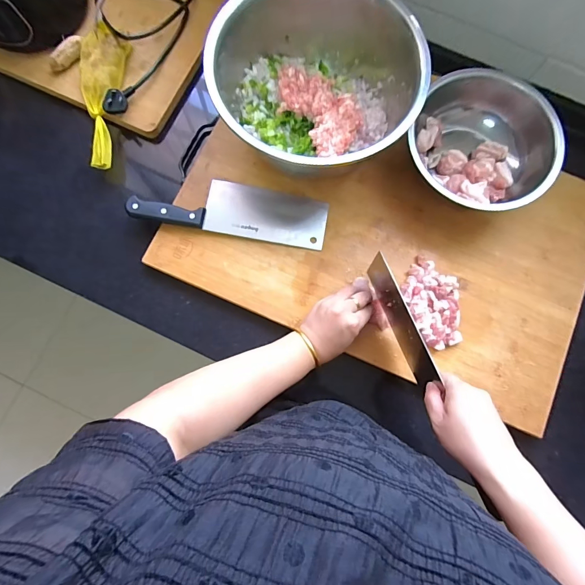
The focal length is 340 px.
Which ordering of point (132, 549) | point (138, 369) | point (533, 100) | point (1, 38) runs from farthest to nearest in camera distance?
1. point (138, 369)
2. point (1, 38)
3. point (533, 100)
4. point (132, 549)

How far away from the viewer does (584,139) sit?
22.99 inches

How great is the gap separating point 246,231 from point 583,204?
0.50 meters

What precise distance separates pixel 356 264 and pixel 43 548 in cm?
42.4

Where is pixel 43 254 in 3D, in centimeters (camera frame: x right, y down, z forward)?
(-37.4, -5.7, 51.1)

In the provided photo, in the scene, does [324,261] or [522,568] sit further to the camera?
[324,261]

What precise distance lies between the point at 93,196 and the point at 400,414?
0.60 m

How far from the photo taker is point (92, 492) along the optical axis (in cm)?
19.1

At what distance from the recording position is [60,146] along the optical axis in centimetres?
54.1

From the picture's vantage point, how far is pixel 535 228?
1.643 ft

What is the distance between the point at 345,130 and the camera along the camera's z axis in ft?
1.55

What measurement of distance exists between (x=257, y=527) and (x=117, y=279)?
43.7cm

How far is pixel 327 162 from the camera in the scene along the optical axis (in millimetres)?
414

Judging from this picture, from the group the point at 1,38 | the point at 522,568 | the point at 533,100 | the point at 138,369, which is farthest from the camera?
the point at 138,369

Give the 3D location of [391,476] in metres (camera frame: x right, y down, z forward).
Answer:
(0.064, 0.120, 0.222)

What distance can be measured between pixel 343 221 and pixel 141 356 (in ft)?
5.69

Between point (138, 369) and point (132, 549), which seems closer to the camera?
point (132, 549)

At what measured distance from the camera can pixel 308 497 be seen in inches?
7.07

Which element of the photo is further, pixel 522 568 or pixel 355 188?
pixel 355 188

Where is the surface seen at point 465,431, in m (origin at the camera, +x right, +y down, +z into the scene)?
(0.161, 0.129, 0.317)

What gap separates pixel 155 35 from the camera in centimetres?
55.9

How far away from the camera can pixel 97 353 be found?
1694mm

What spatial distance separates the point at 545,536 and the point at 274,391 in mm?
257
